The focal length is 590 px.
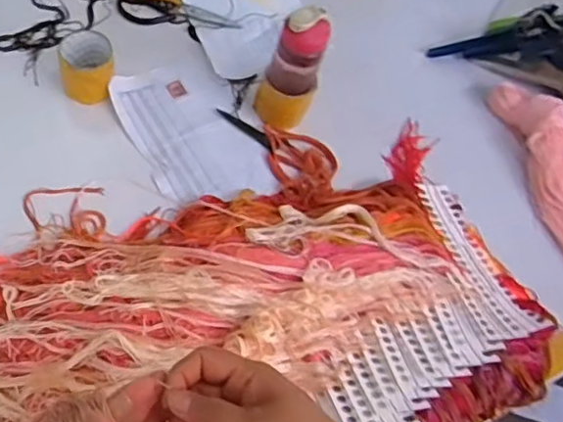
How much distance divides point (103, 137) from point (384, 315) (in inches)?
19.08

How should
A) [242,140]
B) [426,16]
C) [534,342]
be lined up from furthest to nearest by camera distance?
[426,16] > [242,140] > [534,342]

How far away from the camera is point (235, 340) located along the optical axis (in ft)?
2.284

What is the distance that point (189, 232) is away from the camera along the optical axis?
0.815 metres

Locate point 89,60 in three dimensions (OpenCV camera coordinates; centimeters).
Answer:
(-30.1, -23.5, 89.1)

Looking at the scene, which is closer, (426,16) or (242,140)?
(242,140)

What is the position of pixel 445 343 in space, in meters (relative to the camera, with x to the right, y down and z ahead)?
(0.199, 0.170, 0.794)

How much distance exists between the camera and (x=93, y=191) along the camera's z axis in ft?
2.732

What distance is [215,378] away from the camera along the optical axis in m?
0.394

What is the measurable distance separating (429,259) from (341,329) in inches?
7.02

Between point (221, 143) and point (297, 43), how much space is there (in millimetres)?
193

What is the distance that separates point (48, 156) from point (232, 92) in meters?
0.317

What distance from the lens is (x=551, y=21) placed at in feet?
3.551

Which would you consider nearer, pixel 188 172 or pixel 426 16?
pixel 188 172

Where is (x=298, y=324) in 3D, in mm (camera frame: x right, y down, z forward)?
(16, 143, 746)

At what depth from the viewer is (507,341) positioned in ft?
2.714

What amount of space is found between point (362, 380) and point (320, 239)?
0.646 ft

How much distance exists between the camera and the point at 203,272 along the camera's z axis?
0.746 meters

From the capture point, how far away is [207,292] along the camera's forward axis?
73.4 centimetres

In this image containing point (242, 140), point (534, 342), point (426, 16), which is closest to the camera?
point (534, 342)

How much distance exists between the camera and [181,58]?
3.257 feet

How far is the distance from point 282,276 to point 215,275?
0.290 ft
